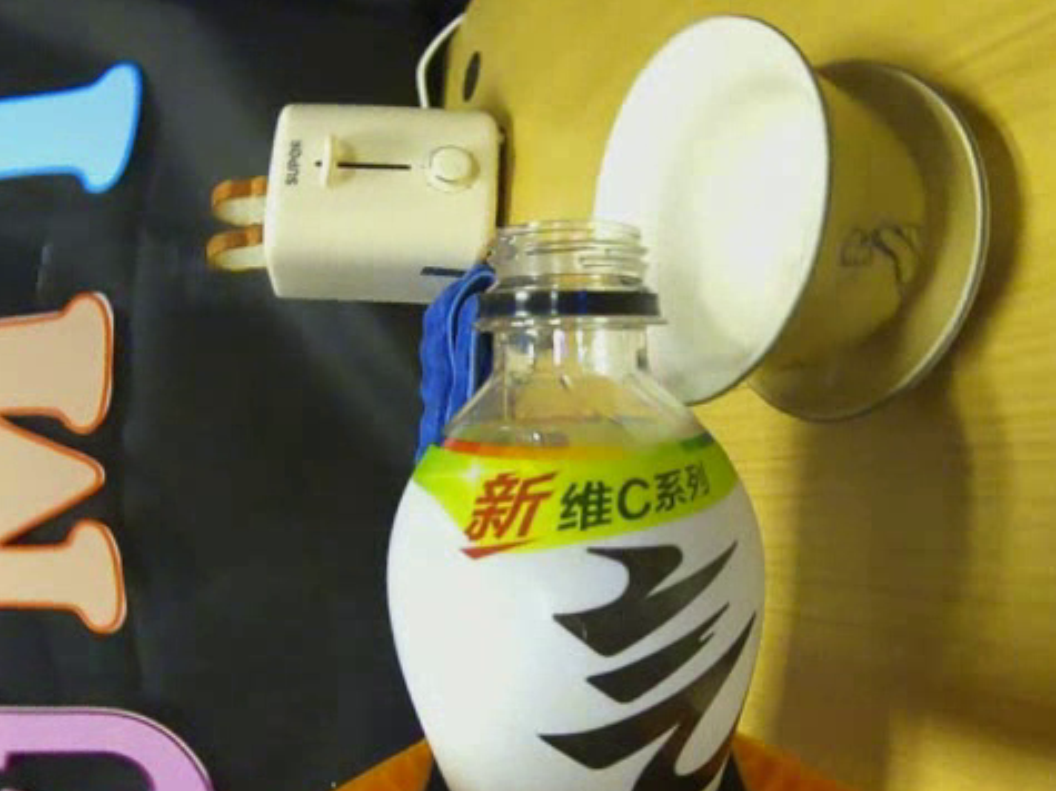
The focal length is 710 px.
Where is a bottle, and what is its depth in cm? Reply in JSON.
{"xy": [572, 534], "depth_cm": 8.3}
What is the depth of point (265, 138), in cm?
63.9
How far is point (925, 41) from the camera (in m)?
0.130
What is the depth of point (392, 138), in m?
0.412
